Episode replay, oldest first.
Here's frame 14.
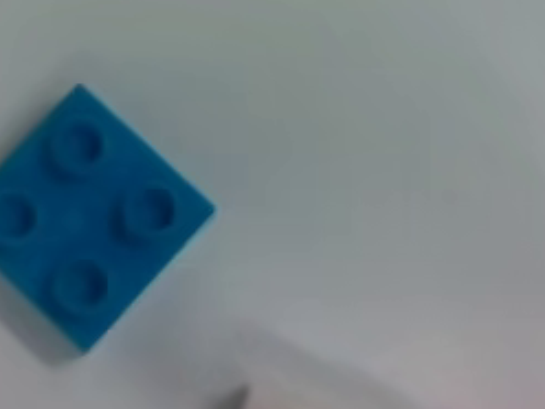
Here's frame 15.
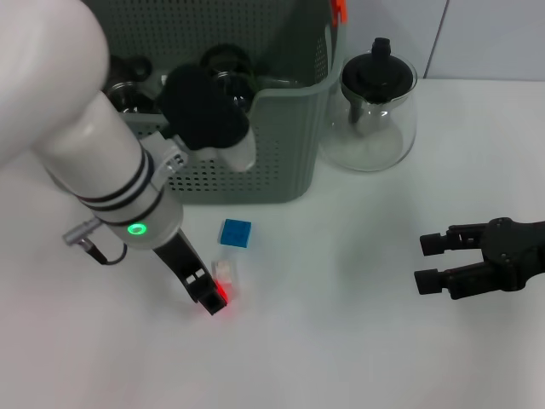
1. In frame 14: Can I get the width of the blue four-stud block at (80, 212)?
3.1 cm
